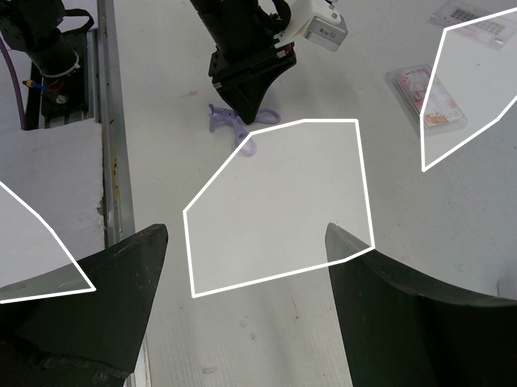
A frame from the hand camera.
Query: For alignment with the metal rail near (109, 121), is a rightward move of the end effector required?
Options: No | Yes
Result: No
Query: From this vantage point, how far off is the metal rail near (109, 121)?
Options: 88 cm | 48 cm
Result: 48 cm
